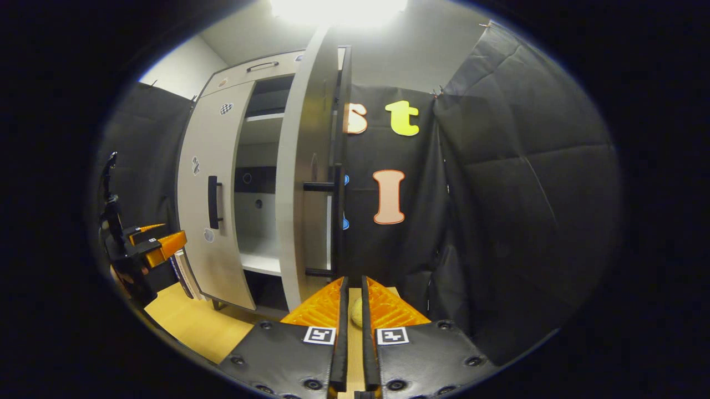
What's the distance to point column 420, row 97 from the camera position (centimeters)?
84.9 cm

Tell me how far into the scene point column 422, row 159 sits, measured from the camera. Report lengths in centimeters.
86.6 cm

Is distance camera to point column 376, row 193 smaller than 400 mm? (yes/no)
no

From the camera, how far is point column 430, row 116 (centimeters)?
84.6 cm

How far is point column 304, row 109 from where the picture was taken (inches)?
4.4 in

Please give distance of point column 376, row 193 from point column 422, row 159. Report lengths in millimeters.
326 mm

